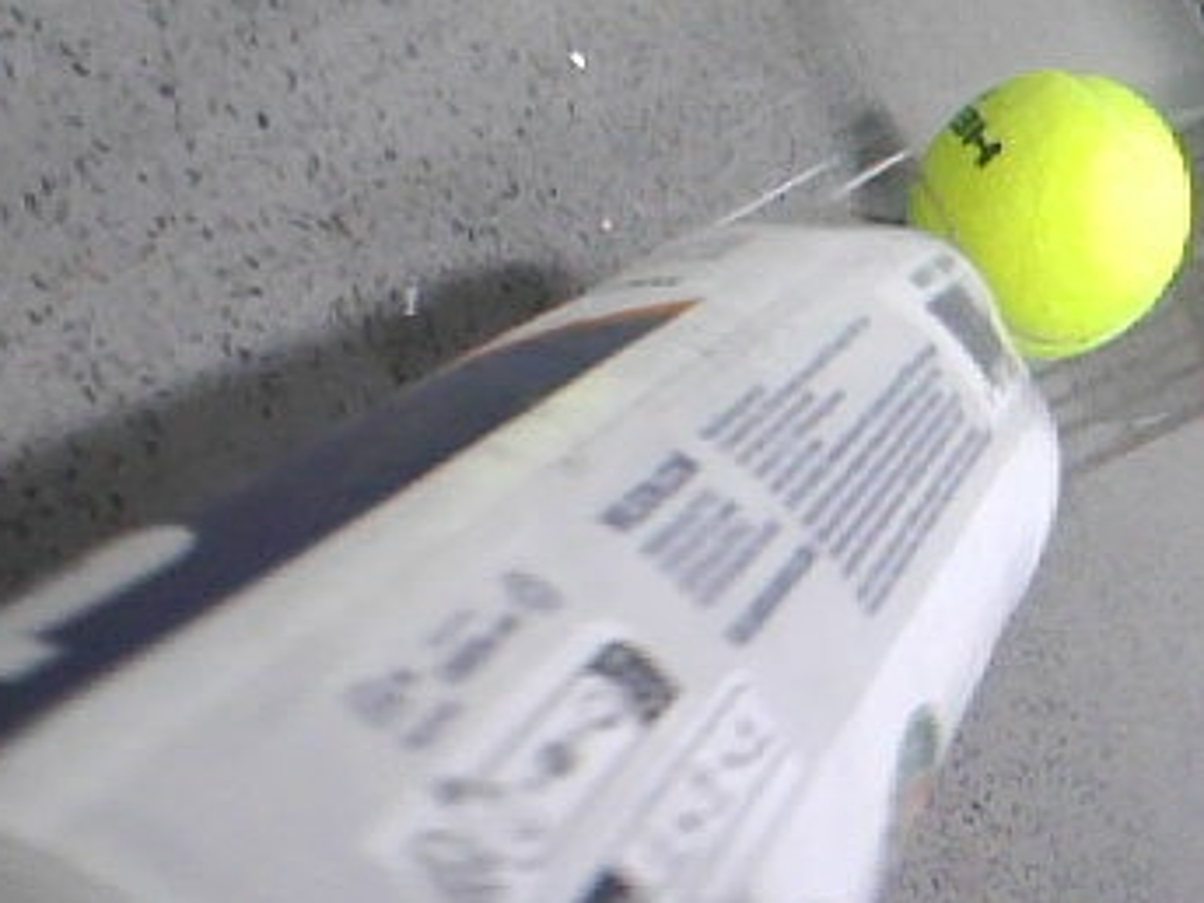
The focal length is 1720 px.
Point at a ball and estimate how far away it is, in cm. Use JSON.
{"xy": [1055, 173], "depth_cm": 38.5}
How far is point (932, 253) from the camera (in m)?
0.241
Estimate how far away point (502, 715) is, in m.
0.111
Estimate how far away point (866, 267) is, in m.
0.220
